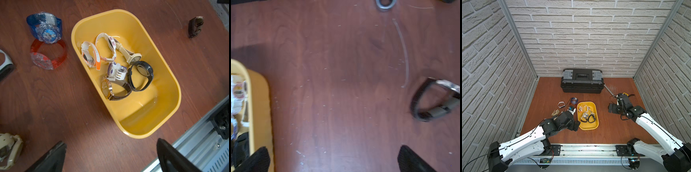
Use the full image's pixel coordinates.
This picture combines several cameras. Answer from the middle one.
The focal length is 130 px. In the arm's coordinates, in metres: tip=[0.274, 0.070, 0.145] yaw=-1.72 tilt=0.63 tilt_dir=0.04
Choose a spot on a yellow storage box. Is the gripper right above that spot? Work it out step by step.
Yellow storage box: pixel (260, 106)
Going straight down, the gripper lands at: (347, 123)
Error right in the picture ~ -0.140 m
Error up in the picture ~ 0.028 m
Picture right, in the arm's axes = (cos(yaw), sin(yaw)) = (cos(-1.72), sin(-1.72)) = (-0.149, -0.989)
Picture up, in the arm's axes = (-sin(yaw), cos(yaw)) = (0.989, -0.149)
Move = error right * picture right + error up * picture up = -0.140 * (-0.149, -0.989) + 0.028 * (0.989, -0.149) = (0.049, 0.134) m
Goal = tip + move = (0.274, 0.070) + (0.049, 0.134) = (0.323, 0.204) m
Distance to move = sqrt(0.049**2 + 0.134**2) = 0.143 m
Lined up (within 0.02 m)? 0.143 >= 0.02, so no
